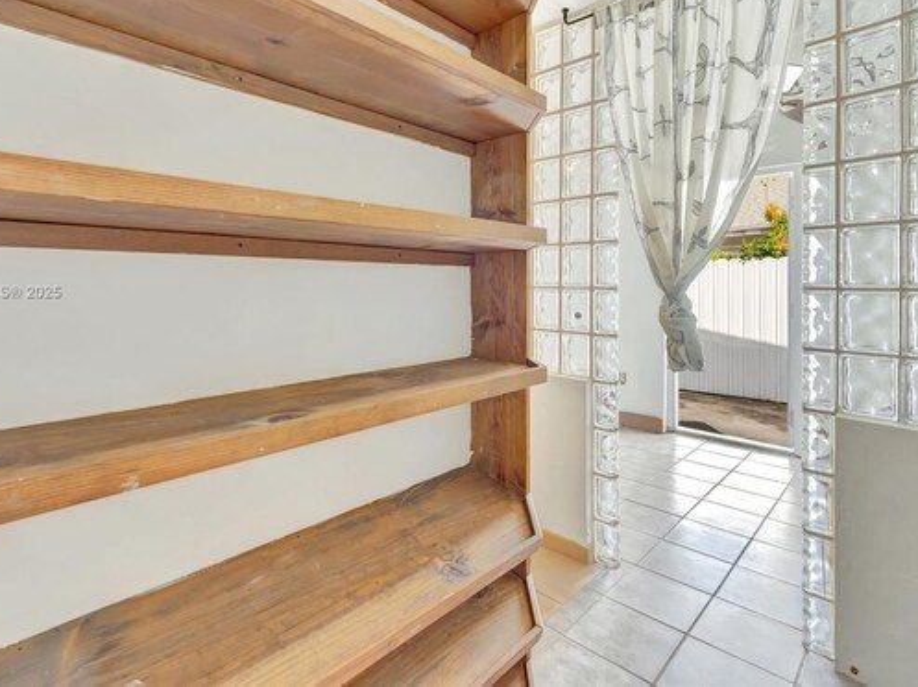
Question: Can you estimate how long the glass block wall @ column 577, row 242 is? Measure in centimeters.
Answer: 225.5 centimeters

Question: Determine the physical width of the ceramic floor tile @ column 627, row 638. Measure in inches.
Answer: 12.8 inches

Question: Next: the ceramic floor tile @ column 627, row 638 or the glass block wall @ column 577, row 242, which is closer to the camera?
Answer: the ceramic floor tile

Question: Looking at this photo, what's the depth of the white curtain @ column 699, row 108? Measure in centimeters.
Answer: 214.8 centimeters

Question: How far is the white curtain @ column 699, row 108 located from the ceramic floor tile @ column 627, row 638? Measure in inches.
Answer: 75.7 inches

